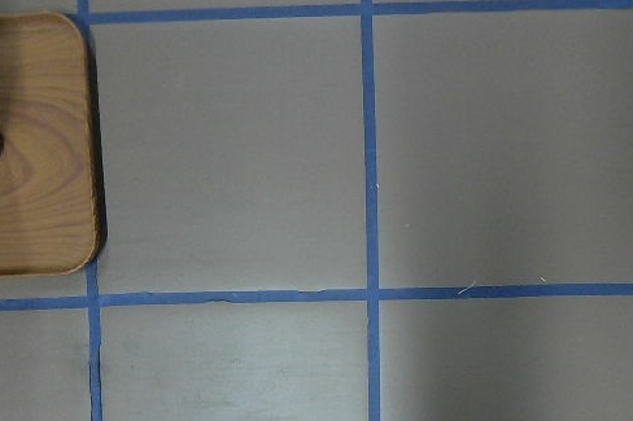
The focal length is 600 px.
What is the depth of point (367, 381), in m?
0.512
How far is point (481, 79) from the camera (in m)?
0.500
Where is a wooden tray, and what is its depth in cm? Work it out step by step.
Pixel: (33, 224)
Edge pixels: (33, 14), (33, 273)
Apparent size = 273 − 14 = 259 px
Physical size ≈ 21.8 cm
Distance from the camera = focal length × physical size / apparent size = 600 × 21.8 / 259 = 50.5 cm
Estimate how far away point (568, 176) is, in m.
0.502
